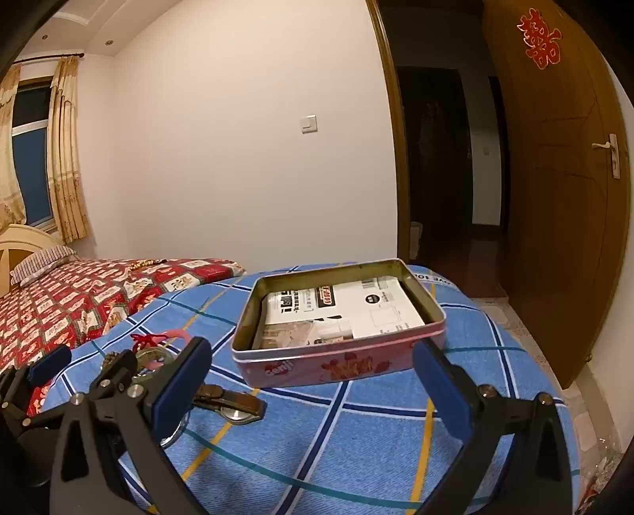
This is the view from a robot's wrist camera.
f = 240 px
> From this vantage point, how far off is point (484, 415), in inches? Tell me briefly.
Relative to the camera, point (484, 415) sits at a depth of 2.0 inches.
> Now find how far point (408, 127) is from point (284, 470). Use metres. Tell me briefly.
Going straight from point (284, 470) to point (408, 127) covers 2.968 metres.
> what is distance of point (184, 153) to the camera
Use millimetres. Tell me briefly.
Point (184, 153) appears at a camera distance of 1374 millimetres.
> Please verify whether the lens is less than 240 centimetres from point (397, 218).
yes
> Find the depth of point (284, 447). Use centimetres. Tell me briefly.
The range from the camera to point (284, 447) is 14.9 centimetres.
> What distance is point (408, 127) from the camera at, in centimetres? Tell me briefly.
Along the camera's viewing axis, point (408, 127) is 223.1 centimetres out.
